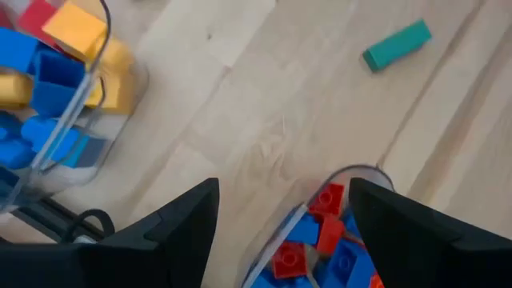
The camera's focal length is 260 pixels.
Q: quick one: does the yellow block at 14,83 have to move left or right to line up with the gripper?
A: right
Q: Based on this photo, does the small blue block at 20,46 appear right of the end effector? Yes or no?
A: no
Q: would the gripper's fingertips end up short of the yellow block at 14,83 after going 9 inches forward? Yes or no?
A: no
